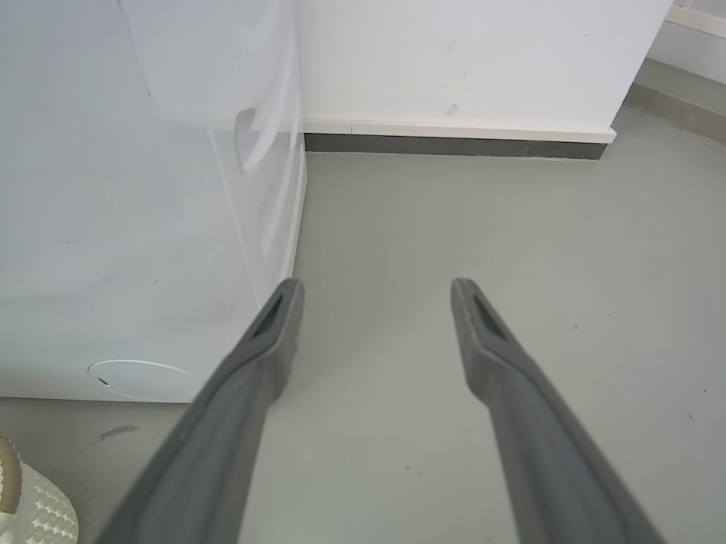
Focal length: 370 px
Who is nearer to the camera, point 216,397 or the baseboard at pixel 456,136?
That's point 216,397.
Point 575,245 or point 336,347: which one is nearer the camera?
Point 336,347.
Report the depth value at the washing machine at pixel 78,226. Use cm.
22.0 centimetres from the camera.
